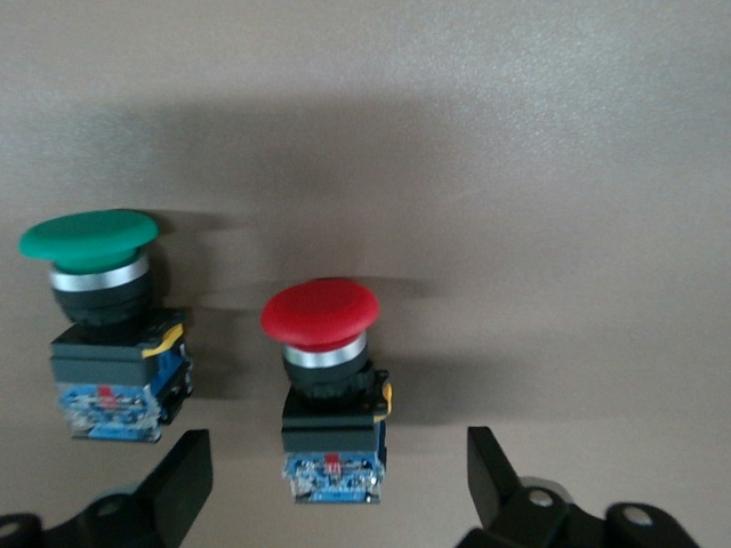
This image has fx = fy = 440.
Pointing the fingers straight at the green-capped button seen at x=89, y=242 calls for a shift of 0.075 m to the left and 0.073 m up.
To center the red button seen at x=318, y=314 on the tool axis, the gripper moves 0.005 m to the left and 0.050 m up.
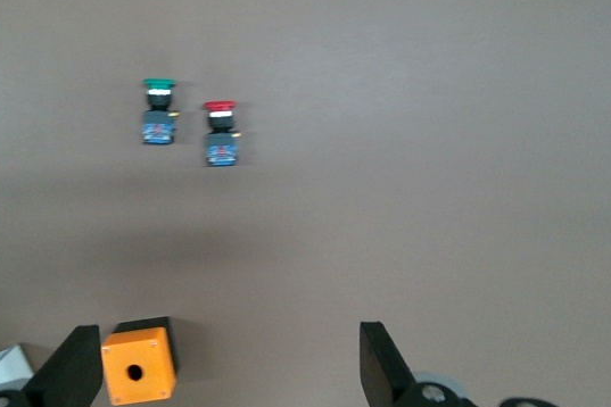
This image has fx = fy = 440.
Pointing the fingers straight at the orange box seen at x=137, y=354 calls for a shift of 0.133 m to the left and 0.201 m down.
